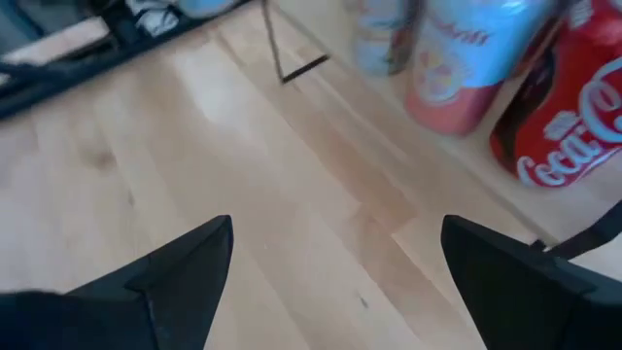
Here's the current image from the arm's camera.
How far must the end effector move forward until its tips are level with the red Coca-Cola can near (556, 137)?
A: 129 mm
B: 78 mm
B
What is the vertical displacement of the red Coca-Cola can near (556, 137) from the gripper axis in the gripper's frame?
up: 13 mm
Could you work out how far sideways the hand has to go to line up with the red Coca-Cola can near (556, 137)?
A: left: 129 mm
B: right: 129 mm
B
